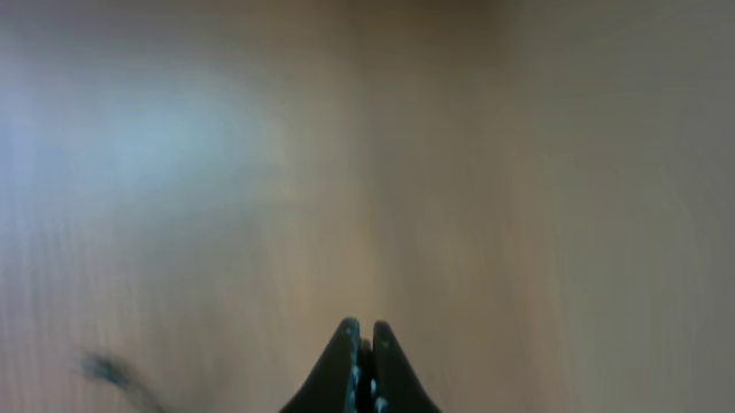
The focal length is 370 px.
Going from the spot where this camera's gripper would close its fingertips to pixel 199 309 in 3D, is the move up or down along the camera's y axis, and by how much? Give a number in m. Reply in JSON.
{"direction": "down", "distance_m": 0.053}

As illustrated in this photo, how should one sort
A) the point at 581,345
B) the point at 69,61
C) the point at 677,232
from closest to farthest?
the point at 69,61 → the point at 677,232 → the point at 581,345

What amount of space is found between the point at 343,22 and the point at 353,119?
107 millimetres

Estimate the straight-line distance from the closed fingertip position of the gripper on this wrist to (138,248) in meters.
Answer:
0.27

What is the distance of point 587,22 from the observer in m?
0.46

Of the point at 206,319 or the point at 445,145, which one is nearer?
the point at 206,319

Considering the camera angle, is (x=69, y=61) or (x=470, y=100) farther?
(x=470, y=100)

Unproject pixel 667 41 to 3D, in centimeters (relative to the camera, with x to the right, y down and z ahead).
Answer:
(31.8, -17.6, 39.1)

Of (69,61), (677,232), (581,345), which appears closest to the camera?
(69,61)

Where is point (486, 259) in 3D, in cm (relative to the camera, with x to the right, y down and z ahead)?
(14.9, 6.6, 46.9)

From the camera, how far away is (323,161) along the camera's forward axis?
0.38 m

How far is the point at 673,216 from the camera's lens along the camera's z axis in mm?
405

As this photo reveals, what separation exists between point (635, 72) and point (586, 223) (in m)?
0.19

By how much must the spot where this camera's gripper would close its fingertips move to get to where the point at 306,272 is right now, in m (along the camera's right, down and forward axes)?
(-0.059, 0.029, 0.266)

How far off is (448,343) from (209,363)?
259 millimetres

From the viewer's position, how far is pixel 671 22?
0.39m

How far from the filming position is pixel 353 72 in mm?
400

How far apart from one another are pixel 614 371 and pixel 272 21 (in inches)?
23.12

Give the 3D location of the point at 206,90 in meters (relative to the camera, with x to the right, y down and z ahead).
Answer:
(-0.144, -0.105, 0.330)

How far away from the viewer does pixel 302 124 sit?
0.37 m

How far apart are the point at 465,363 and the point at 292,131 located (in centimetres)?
33.3

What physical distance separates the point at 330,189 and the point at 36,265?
0.24 m

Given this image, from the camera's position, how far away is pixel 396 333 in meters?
0.40

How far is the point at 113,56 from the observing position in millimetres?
299

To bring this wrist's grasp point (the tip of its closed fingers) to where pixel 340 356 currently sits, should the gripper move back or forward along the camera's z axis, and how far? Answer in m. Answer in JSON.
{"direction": "back", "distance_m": 0.023}

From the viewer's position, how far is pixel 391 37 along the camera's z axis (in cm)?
42.6

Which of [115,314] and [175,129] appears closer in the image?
[115,314]
